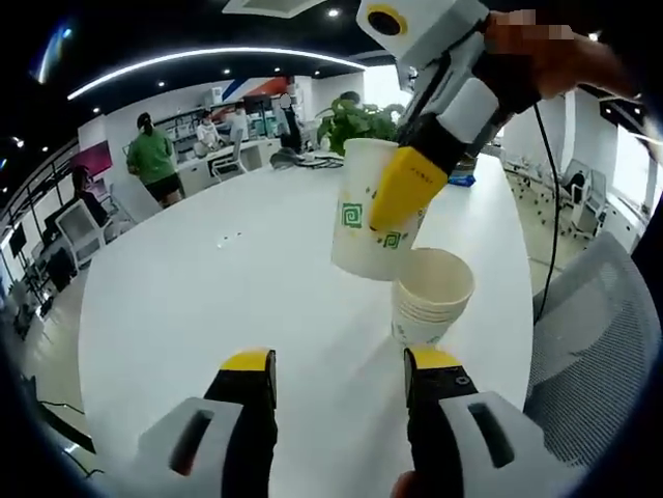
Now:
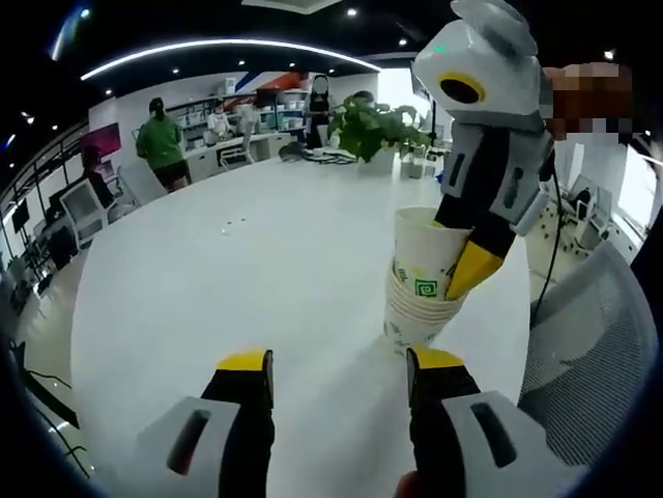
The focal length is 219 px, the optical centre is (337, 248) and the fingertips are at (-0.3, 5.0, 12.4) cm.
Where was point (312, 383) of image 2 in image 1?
[321, 388]
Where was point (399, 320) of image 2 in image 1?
[404, 321]
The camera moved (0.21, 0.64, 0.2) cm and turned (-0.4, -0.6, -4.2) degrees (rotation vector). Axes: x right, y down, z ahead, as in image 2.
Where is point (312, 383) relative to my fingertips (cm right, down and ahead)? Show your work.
Match in image 1: (321, 388)
Lens distortion: too large to triangulate
Depth by eye ≈ 19.0 cm
Right of the camera ≈ -2.5 cm
Down from the camera ≈ 13.5 cm
Offset = (right, down, depth) - fingertips = (-2.5, 13.5, 19.0) - (-0.3, 5.0, 12.4) = (-2.2, 8.5, 6.6) cm
Would the fingertips close on that exact spot? no
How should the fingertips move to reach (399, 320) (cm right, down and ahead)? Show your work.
Match in image 1: (404, 321)
Lens distortion: small
Without the rotation = (404, 321) rotated by (0.4, 0.6, 4.2) degrees = (401, 324)
Shift in y = 324 - 320 = 4 px, too small to triangulate
Depth by eye ≈ 17.4 cm
Right of the camera ≈ 5.3 cm
Down from the camera ≈ 6.0 cm
Offset = (right, down, depth) - fingertips = (5.3, 6.0, 17.4) - (-0.3, 5.0, 12.4) = (5.6, 1.0, 5.0) cm
Would the fingertips close on that exact spot? no
